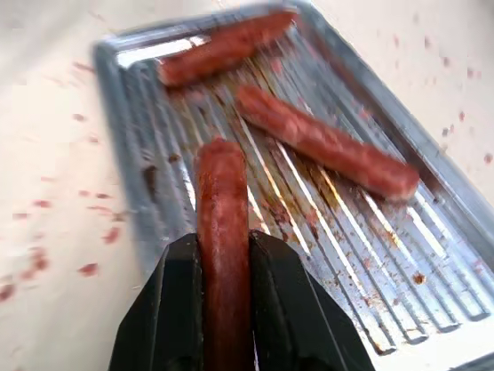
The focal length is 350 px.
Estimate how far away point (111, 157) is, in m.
0.193
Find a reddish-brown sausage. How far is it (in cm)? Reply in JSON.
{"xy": [234, 44], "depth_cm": 20.6}
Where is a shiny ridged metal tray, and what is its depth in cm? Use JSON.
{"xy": [408, 269], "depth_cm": 15.1}
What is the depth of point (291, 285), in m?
0.068
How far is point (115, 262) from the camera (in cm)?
16.4
